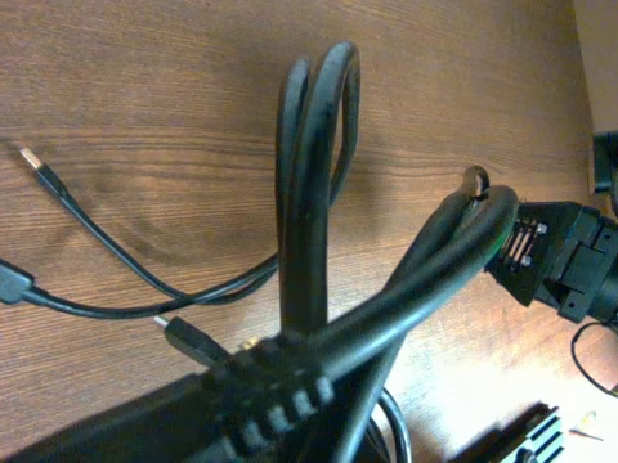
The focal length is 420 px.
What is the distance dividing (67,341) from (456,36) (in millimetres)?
545

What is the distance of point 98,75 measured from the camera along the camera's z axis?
0.894ft

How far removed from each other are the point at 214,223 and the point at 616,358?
79.4cm

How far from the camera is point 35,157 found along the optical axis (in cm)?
24.6

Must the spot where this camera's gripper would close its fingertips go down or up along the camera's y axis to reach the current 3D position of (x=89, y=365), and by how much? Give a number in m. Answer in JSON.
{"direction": "down", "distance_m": 0.048}

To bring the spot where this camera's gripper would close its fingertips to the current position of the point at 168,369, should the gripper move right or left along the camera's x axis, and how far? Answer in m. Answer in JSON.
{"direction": "left", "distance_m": 0.093}

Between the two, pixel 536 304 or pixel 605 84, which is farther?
pixel 605 84

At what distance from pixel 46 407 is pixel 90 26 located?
0.238 meters

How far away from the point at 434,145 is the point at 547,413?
0.387 meters

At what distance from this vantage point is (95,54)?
0.895 ft

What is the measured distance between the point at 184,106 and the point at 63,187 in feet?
0.335

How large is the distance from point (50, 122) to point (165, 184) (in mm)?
77

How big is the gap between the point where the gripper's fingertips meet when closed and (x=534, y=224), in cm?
21.6

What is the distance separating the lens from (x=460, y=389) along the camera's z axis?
0.466 m

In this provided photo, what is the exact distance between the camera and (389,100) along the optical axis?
1.457 feet

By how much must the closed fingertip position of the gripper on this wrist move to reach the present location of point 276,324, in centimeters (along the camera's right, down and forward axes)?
(-2.5, 4.0, 23.5)

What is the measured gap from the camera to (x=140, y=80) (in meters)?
0.289

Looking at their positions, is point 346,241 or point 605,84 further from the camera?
point 605,84

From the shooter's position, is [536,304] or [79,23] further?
[536,304]

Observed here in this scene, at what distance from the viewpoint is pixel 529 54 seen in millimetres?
662

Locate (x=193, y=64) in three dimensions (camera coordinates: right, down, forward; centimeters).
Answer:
(-8.7, -12.5, 31.4)

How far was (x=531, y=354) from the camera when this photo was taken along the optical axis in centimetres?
56.7

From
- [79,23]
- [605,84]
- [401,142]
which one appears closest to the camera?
[79,23]

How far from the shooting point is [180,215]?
295mm

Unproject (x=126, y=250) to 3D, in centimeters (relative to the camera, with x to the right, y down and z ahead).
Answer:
(-11.8, 1.2, 27.1)

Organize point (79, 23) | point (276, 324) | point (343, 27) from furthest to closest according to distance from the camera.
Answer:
point (343, 27)
point (276, 324)
point (79, 23)

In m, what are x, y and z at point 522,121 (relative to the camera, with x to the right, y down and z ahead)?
(0.317, -0.164, 0.619)
